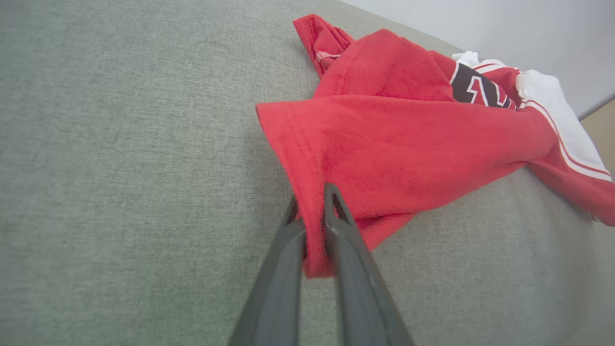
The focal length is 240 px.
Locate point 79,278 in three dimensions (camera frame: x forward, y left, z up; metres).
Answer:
(0.094, 0.097, -0.041)

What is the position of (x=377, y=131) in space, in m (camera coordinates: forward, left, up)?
(0.137, -0.041, 0.030)

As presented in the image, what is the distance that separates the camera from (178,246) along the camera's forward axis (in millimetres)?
111

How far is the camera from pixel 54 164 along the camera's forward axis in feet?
0.343

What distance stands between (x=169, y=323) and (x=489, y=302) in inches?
7.98

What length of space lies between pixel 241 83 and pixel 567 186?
13.72 inches

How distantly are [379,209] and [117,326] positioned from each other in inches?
5.27

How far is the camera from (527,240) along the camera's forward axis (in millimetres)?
202

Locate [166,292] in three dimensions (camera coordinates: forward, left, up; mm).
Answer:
(103, 64, -50)

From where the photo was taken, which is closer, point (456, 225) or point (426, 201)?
point (426, 201)

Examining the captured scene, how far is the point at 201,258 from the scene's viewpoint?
0.112 meters

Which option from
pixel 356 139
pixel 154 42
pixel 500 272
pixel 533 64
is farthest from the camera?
pixel 533 64

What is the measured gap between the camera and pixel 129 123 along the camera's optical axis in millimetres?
124

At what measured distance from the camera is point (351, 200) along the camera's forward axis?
0.412 feet

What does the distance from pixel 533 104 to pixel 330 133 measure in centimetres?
26.1

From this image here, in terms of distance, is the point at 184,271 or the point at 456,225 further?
the point at 456,225

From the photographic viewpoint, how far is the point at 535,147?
0.699 feet

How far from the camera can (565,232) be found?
0.229 m

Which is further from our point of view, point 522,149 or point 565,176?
point 565,176

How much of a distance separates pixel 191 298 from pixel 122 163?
0.249 feet

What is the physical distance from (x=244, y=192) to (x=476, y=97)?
22.2 cm

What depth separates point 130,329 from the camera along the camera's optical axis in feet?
0.308

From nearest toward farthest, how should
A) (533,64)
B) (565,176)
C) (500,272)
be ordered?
(500,272), (565,176), (533,64)
